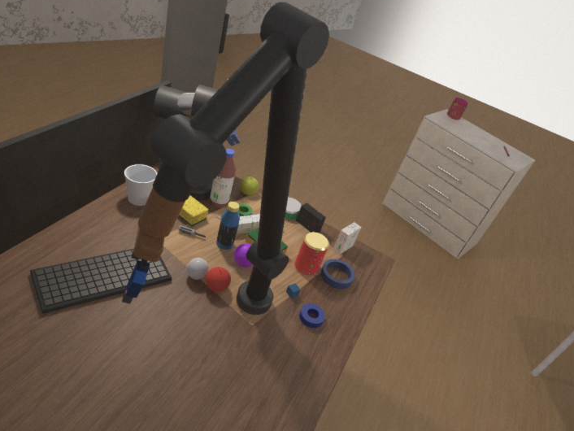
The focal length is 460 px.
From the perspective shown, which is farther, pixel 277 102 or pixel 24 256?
pixel 24 256

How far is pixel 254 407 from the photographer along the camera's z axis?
983 millimetres

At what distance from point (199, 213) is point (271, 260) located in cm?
38.7

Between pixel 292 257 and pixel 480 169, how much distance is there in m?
1.526

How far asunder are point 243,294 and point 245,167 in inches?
71.04

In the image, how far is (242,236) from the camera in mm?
1393

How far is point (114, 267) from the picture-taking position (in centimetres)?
116.0

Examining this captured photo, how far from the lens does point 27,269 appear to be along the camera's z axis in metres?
1.105

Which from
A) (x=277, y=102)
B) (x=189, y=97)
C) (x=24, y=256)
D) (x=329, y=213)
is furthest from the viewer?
(x=329, y=213)

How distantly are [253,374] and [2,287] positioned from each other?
0.604 m

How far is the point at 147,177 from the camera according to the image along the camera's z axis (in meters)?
1.398

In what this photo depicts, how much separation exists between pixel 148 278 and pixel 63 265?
201 mm

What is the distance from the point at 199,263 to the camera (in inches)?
46.64

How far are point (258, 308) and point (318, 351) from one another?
182mm

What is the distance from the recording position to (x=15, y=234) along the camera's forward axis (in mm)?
1262

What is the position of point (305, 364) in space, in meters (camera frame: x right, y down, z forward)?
(0.044, 0.357, 1.098)

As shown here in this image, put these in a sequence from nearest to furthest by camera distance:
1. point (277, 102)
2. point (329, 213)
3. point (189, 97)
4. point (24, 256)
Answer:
1. point (277, 102)
2. point (24, 256)
3. point (189, 97)
4. point (329, 213)

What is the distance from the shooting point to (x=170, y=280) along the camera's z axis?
1.187m

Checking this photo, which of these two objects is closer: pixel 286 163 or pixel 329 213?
pixel 286 163

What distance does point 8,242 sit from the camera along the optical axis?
1.252 m

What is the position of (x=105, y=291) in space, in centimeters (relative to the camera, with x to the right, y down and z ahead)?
(-43.3, 18.1, 109.6)

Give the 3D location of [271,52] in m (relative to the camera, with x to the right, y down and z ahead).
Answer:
(-0.021, -0.233, 0.659)
